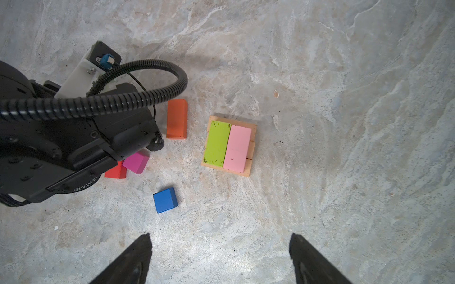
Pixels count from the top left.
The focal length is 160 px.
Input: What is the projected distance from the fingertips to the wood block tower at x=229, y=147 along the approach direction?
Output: approx. 14.4 cm
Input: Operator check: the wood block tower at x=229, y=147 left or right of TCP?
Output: right
